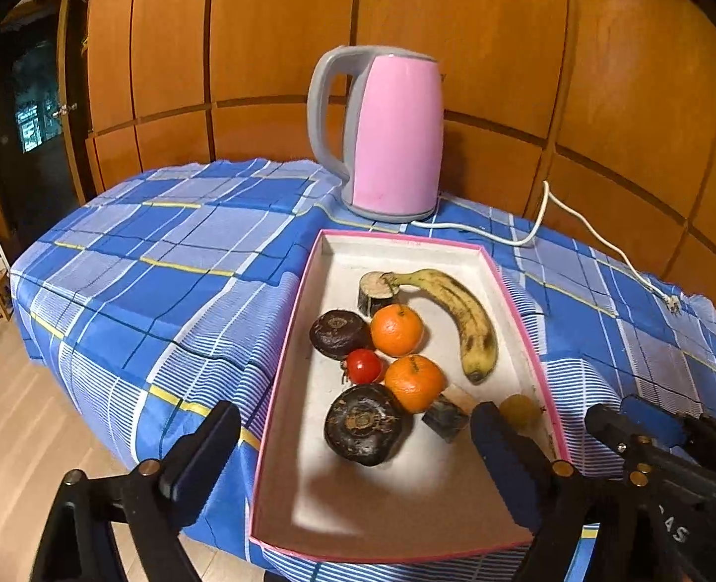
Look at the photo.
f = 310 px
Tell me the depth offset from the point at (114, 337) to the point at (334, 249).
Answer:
0.115 meters
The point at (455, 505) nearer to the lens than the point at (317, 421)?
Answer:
yes
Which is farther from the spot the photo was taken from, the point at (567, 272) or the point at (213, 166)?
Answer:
the point at (213, 166)
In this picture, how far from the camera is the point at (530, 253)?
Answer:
0.397 meters
